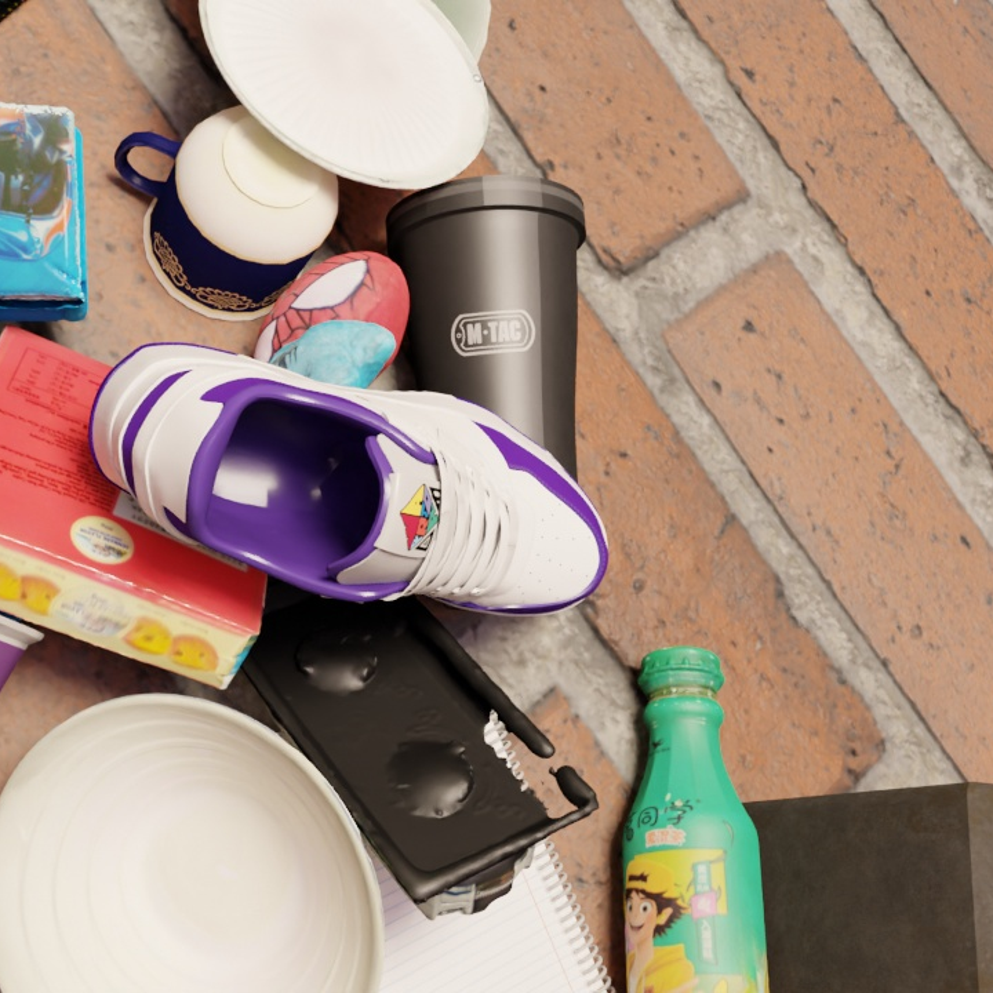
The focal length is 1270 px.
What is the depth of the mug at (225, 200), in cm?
62.6
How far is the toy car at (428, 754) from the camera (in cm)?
56.1
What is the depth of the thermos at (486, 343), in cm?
65.6
